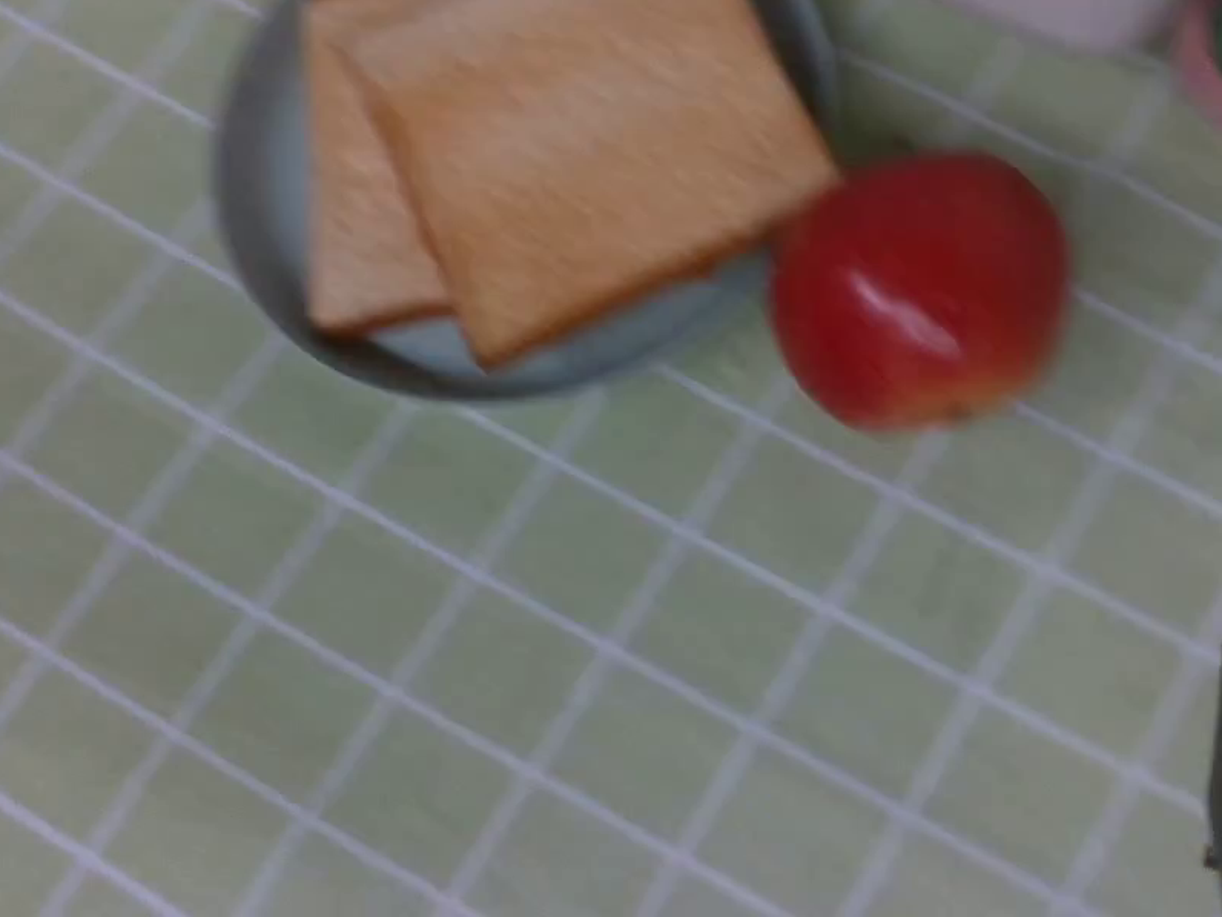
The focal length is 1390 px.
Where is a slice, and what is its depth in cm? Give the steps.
Position in the image: (613, 151)
Edge pixels: (420, 206), (770, 48)
Size in pixels = √((770 − 420)² + (206 − 48)²) = 384 px
Real size ≈ 11.0 cm
Distance from the camera = focal length × real size / size in pixels = 1390 × 11.0 / 384 = 39.8 cm
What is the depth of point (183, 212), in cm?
44.3
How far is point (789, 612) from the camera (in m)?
0.39
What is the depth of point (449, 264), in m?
0.39
